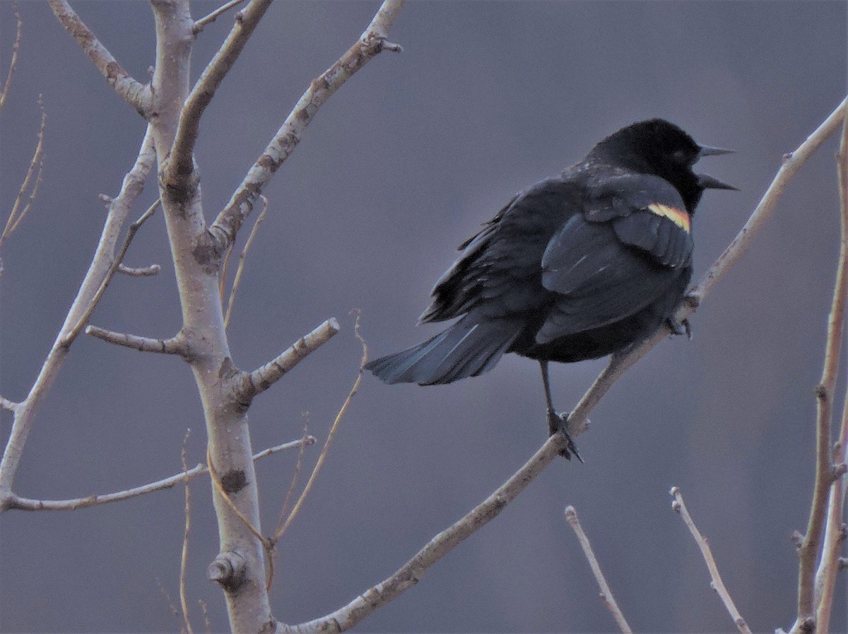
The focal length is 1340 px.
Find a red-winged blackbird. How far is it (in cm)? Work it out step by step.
Location: (569, 263)
Edges: (386, 381), (721, 149)
Apparent size = √((721 − 386)² + (381 − 149)²) = 407 px
Real size ≈ 20.5 cm
Distance = focal length × real size ÷ apparent size = 1340 × 20.5 ÷ 407 = 67.5 cm
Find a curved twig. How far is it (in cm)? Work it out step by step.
Location: (140, 489)
Edges: (10, 507), (313, 443)
Apparent size = √((313 − 10)² + (507 − 443)²) = 310 px
Real size ≈ 13.5 cm
Distance = focal length × real size ÷ apparent size = 1340 × 13.5 ÷ 310 = 58.4 cm
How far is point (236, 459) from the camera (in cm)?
52.0
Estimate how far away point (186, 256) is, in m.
0.522
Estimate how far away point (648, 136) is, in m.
0.791
